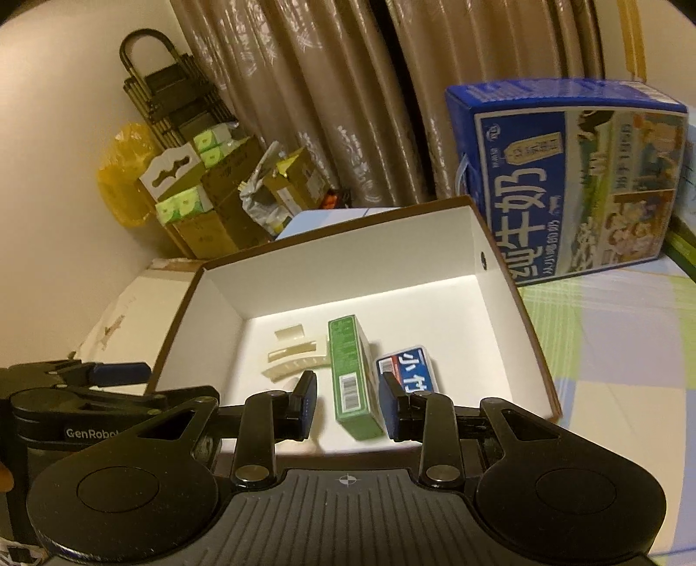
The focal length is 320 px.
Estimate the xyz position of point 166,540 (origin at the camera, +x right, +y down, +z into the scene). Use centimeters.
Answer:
(-2.9, 3.8, 3.5)

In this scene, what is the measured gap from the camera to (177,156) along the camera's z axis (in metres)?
1.25

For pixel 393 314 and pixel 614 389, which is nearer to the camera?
pixel 614 389

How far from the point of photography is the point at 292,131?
4.998 ft

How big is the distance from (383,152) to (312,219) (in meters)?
0.95

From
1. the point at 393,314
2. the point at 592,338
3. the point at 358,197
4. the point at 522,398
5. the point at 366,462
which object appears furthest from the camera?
the point at 358,197

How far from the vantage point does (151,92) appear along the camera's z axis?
3.959ft

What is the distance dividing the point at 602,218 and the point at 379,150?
127.5cm

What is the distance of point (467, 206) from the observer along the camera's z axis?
320 millimetres

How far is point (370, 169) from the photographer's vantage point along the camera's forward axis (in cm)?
156.1

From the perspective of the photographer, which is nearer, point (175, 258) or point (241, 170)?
point (241, 170)

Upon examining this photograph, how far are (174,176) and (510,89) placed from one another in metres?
1.42

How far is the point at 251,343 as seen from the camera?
17.23 inches

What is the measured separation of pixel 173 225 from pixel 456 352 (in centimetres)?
121.8

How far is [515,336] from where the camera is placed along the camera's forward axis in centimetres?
23.7

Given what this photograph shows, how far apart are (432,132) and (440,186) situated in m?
0.27

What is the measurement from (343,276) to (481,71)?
110.1 cm

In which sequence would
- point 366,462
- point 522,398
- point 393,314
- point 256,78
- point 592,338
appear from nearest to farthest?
point 366,462 → point 522,398 → point 592,338 → point 393,314 → point 256,78

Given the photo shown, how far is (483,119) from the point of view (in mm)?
221

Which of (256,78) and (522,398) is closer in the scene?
(522,398)

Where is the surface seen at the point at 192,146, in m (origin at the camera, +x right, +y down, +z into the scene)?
(-0.732, -0.730, 1.294)

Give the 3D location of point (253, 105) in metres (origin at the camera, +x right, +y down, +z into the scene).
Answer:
(-0.510, -1.060, 1.486)

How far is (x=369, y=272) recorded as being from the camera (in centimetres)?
39.7
